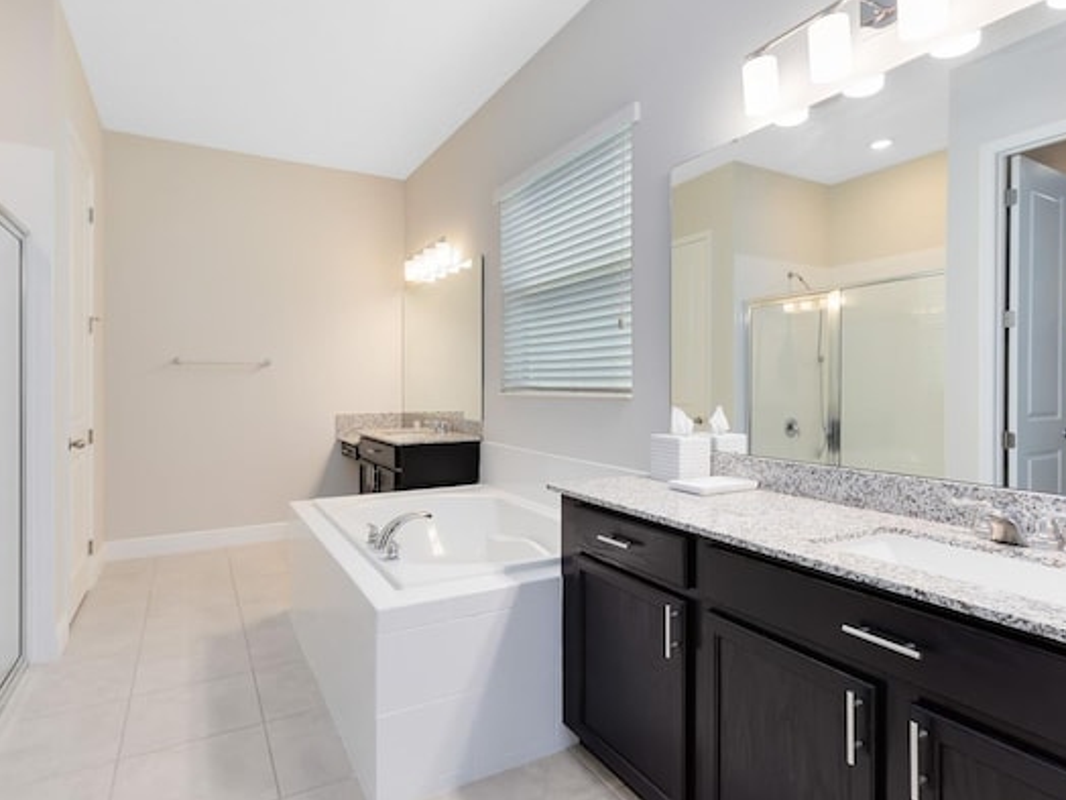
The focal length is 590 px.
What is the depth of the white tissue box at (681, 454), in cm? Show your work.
Endpoints: (649, 457), (711, 457)
True span ≈ 20.0 cm
Span in pixels = 711 - 649 = 62 px
Distance from the camera = focal length * true span / span in pixels = 590 * 20.0 / 62 = 190.3 cm
